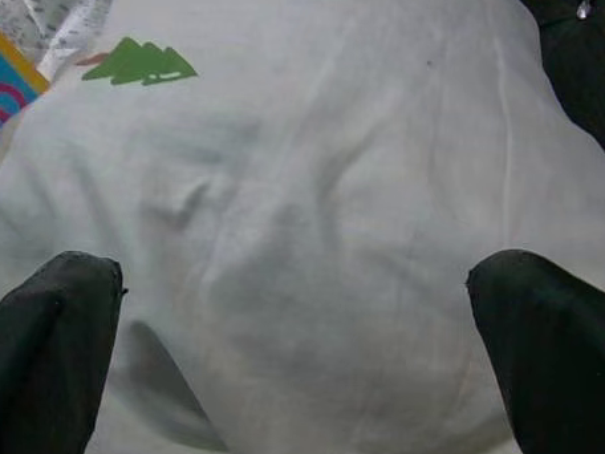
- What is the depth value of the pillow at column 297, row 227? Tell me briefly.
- Somewhere near 8.0 in.
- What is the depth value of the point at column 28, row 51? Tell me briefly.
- Somewhere near 14.7 in.
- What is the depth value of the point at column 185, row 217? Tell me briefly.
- Somewhere near 7.9 in.
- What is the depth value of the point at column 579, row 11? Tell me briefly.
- Somewhere near 17.7 in.
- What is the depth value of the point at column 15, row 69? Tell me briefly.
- Somewhere near 12.3 in.
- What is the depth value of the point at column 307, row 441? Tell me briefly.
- Somewhere near 8.4 in.
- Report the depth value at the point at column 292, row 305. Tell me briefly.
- That's 7.9 in.
